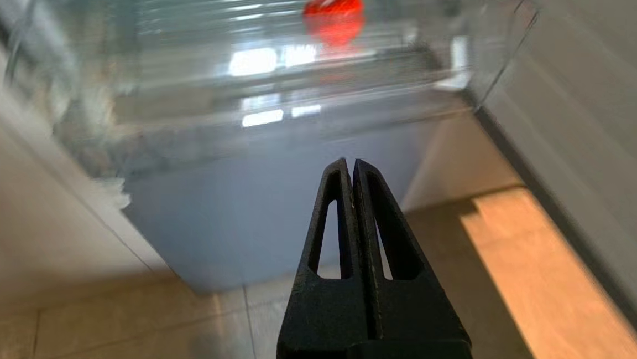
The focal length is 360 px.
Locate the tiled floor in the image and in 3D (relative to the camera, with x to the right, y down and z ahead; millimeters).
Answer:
[530,292], at (710, 377, 1183)

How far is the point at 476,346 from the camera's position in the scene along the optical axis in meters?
1.08

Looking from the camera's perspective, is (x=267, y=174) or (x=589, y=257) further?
(x=267, y=174)

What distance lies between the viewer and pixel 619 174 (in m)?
0.32

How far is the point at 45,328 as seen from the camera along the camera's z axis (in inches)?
41.92

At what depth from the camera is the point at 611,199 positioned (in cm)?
33.5

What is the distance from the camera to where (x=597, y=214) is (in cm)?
35.4

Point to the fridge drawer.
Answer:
(275, 109)

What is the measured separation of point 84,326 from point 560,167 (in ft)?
4.17

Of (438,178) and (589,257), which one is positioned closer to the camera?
(589,257)

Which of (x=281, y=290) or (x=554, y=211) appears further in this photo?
(x=281, y=290)

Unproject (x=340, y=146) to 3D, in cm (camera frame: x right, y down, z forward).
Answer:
(4.0, -6.1, 66.2)

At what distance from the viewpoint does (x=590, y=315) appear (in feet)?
3.77

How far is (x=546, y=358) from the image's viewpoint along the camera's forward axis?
107.7 cm

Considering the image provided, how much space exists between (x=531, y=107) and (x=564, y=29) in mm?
88

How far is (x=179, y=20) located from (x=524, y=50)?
433mm

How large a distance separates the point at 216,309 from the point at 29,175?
66.6 centimetres

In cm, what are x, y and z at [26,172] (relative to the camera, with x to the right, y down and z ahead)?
(-50.3, -1.3, 61.4)

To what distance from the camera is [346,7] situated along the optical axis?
443 millimetres
